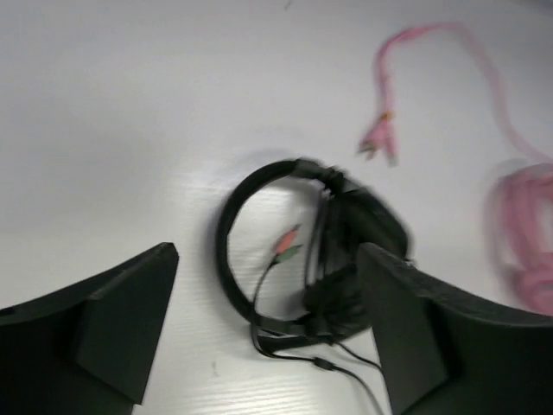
Query: Give the depth of the headphones located at <350, 233> relative to the camera.
Result: 310 millimetres or so.
Query: Give the depth of the surface at <193, 214> relative to the camera.
Result: 308 millimetres or so.
Query: Give the depth of the surface at <449, 85> relative to the camera.
Result: 459 millimetres or so.
Query: Give the depth of the surface at <105, 311> relative to the camera.
Result: 91 millimetres or so.
